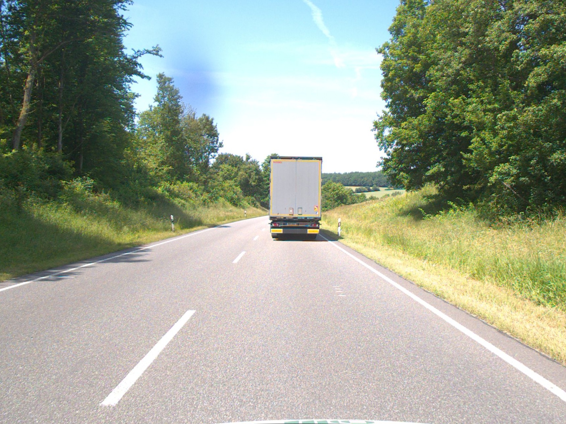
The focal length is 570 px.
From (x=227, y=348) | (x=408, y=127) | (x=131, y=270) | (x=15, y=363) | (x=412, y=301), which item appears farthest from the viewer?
(x=408, y=127)

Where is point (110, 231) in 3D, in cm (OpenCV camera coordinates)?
(-875, 94, 2932)

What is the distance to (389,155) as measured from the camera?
40542 mm

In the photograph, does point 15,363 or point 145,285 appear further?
point 145,285

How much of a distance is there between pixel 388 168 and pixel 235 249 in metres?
21.7

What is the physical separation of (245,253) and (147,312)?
11.3m

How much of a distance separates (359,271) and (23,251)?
11.4 meters

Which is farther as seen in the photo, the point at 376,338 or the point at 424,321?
the point at 424,321

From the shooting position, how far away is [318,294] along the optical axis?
414 inches

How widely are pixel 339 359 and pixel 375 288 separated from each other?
546cm

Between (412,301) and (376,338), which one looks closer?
(376,338)

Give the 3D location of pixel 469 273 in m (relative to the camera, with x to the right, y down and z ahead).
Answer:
(4.67, 1.46, 14.15)

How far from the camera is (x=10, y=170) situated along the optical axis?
31724 millimetres

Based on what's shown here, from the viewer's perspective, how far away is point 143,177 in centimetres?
6987

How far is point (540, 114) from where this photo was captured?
1784 centimetres

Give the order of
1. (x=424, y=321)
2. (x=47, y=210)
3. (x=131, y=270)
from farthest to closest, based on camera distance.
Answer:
(x=47, y=210), (x=131, y=270), (x=424, y=321)

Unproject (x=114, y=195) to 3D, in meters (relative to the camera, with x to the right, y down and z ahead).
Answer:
(-13.46, -1.27, 45.95)

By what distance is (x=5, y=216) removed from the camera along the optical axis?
23175 millimetres

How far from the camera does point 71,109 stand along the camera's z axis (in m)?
50.2

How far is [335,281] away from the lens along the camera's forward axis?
12.4 m

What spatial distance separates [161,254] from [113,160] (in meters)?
40.7

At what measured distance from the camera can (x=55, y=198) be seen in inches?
1302

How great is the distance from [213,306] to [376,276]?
5.54m
